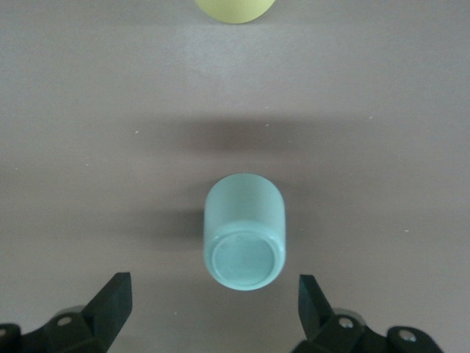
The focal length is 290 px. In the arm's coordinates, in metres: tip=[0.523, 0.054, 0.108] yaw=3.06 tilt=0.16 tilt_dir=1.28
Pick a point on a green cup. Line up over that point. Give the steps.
Green cup: at (243, 229)
Spot straight below the gripper: (221, 254)
Gap right in the image ≈ 0.015 m
Gap up in the image ≈ 0.018 m
Image right, in the arm's axes = (cos(yaw), sin(yaw)) = (cos(3.06), sin(3.06)) = (-0.997, 0.082)
Image up, in the arm's axes = (-sin(yaw), cos(yaw)) = (-0.082, -0.997)
Move = gap right × image right + gap up × image up = 0.015 × (-0.997, 0.082) + 0.018 × (-0.082, -0.997) = (-0.016, -0.017) m
Goal = tip + move = (0.523, 0.054) + (-0.016, -0.017) = (0.507, 0.037) m
Length of the move = √((-0.016)² + (-0.017)²) = 0.023 m
Lined up before moving (within 0.02 m)? 0.023 ≥ 0.02, so no
